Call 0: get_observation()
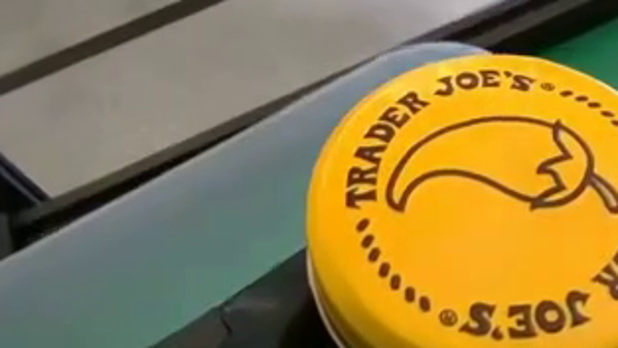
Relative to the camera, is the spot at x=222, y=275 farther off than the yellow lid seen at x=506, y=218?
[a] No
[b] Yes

b

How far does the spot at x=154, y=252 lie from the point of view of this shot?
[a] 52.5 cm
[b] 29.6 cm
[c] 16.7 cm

c

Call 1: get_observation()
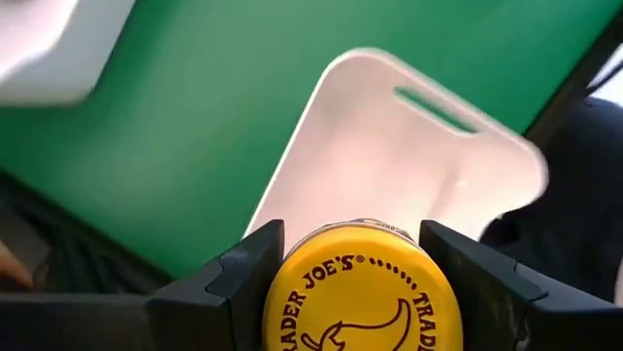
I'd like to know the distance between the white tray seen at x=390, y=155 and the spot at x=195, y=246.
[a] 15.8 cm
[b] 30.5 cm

a

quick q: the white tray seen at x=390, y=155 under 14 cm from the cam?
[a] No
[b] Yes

a

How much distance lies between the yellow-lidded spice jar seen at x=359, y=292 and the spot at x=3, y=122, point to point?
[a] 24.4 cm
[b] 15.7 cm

a

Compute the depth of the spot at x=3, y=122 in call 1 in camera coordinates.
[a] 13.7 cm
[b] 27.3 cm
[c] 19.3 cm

c

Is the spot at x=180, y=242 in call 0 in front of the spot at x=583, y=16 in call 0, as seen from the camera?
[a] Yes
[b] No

a

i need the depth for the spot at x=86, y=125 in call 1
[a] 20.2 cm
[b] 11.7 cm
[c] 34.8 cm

a

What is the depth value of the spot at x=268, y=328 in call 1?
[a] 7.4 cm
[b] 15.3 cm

a

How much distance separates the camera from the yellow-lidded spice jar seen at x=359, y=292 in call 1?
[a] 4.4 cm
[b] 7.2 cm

b

